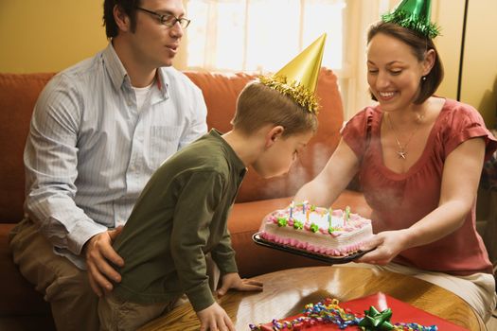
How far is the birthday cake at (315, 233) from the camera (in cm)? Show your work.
Endpoints: (262, 223), (372, 235)
Real size ≈ 33.4 cm
Size in the image = √((372 − 262)² + (235 − 223)²) = 111 px
Focal length ≈ 580 px
Depth = focal length × real size / size in the image = 580 × 33.4 / 111 = 174.5 cm
